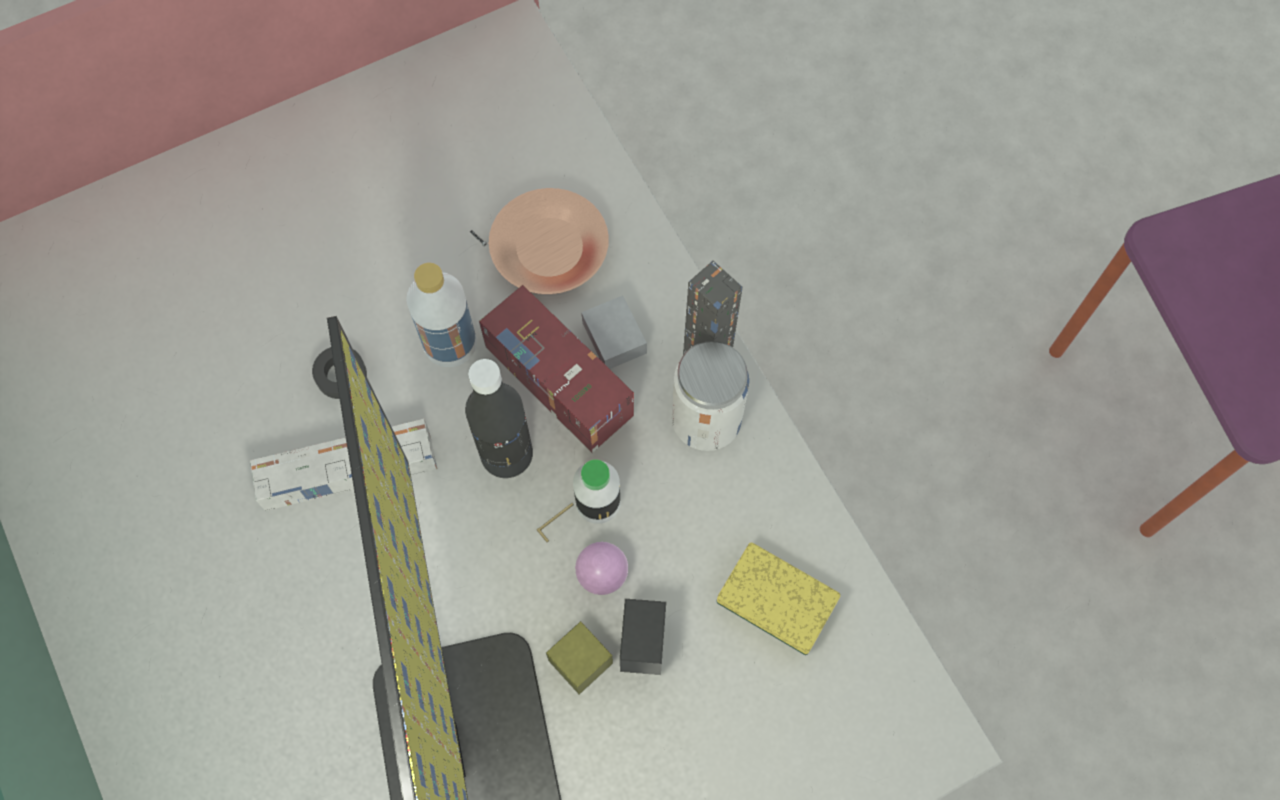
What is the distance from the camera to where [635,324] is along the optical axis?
151.8 cm

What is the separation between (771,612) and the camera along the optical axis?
139.9cm

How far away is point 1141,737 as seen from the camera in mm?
2290

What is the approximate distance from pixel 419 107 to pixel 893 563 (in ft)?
4.070

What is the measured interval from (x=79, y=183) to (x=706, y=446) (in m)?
0.833

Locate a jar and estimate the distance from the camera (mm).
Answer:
(709,395), 1369 mm

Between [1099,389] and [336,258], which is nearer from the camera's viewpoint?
[336,258]

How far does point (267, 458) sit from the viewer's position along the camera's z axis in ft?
4.750

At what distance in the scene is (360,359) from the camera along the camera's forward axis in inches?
59.61

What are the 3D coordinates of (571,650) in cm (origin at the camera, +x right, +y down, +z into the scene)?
(-7.0, 25.8, 136.0)

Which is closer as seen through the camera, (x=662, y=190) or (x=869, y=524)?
(x=869, y=524)

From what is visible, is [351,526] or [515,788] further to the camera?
[351,526]

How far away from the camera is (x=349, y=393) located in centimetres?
101.7

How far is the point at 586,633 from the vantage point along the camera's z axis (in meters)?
1.367

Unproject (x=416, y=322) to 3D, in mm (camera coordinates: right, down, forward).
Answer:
(-243, -84, 1439)

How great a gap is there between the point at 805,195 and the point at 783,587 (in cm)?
143.4

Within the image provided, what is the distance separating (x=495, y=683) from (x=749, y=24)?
6.147 ft

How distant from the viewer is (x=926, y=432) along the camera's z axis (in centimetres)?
250.0
